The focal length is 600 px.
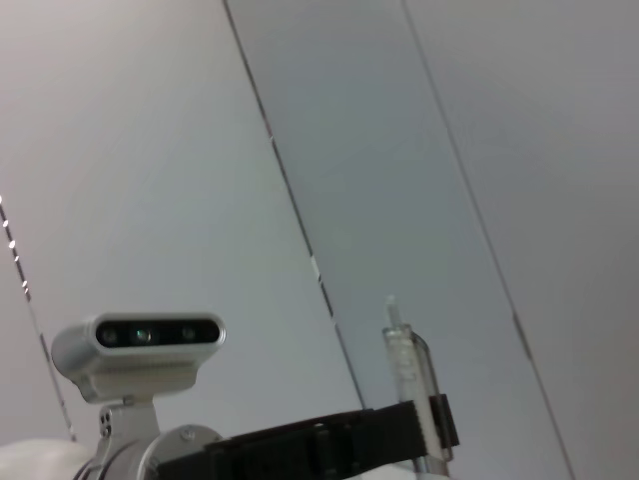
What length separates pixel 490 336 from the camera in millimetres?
639

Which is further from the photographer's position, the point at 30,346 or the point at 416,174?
the point at 30,346

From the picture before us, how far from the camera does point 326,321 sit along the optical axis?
0.951 m

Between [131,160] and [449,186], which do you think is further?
[131,160]

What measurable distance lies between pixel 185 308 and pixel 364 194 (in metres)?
0.313

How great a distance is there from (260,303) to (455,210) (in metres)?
0.390

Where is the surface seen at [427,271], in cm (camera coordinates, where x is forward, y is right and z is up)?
(70.2, 11.8, -3.5)

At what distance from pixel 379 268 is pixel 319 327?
20.0 centimetres

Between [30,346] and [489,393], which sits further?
[30,346]

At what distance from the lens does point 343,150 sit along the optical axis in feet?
2.581

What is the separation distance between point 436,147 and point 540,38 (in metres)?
0.166

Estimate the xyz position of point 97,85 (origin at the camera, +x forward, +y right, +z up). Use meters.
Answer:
(0.885, -0.332, 0.226)

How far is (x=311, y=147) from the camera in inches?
33.94

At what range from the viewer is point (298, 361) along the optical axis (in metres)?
0.921

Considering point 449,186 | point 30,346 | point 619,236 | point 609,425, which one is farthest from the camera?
point 30,346

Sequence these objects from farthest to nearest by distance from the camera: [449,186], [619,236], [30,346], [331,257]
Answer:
[331,257]
[30,346]
[449,186]
[619,236]

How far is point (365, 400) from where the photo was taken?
0.932 meters

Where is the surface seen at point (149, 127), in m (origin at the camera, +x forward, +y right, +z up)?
(0.902, -0.262, 0.169)

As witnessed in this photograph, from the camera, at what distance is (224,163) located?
935mm

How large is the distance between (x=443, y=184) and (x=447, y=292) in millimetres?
127

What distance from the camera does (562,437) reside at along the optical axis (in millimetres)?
591

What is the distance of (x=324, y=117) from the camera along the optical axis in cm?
80.7

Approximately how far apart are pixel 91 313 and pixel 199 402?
0.631 feet
